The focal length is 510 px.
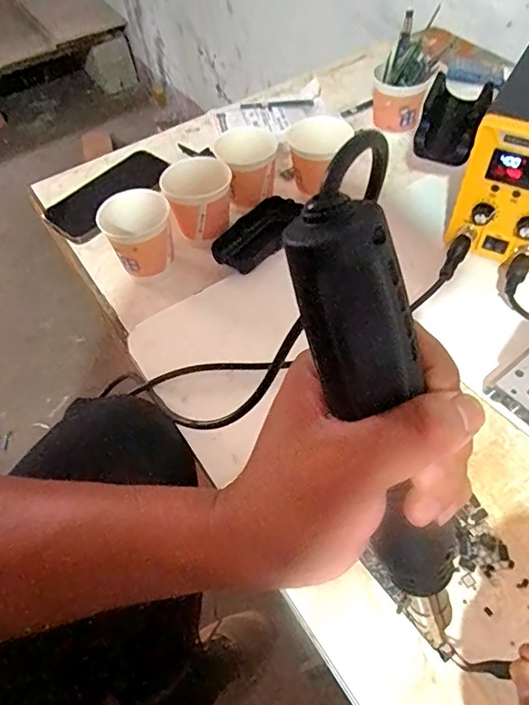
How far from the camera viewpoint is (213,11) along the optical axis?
1415 millimetres

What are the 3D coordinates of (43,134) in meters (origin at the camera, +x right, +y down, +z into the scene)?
(-0.851, -0.837, 1.963)

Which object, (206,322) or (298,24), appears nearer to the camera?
(206,322)

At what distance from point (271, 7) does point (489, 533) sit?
1.321 metres

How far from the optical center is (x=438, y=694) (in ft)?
0.978

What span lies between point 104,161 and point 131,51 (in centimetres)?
173.5

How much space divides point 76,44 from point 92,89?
14.85 inches

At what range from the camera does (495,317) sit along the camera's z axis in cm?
46.4

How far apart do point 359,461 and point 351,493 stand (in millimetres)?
12

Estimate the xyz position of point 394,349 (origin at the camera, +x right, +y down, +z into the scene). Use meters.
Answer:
(0.043, -0.001, 0.169)

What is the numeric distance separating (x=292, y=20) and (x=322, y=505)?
4.262 ft

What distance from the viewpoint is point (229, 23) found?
1389 millimetres

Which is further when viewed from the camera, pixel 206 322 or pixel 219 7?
pixel 219 7

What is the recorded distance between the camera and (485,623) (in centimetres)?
31.6

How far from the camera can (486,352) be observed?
0.444 meters

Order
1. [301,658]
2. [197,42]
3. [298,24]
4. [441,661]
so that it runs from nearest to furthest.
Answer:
[441,661] → [301,658] → [298,24] → [197,42]

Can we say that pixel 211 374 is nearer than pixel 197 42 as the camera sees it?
Yes

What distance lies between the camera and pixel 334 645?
0.319 metres

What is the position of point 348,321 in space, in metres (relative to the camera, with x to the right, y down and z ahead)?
(0.027, -0.010, 0.163)

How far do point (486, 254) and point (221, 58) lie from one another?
4.287ft

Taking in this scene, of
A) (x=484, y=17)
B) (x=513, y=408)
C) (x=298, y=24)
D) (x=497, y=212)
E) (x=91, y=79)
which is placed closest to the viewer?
(x=513, y=408)

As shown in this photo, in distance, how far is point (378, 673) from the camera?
30.9 centimetres

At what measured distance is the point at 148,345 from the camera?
17.98 inches
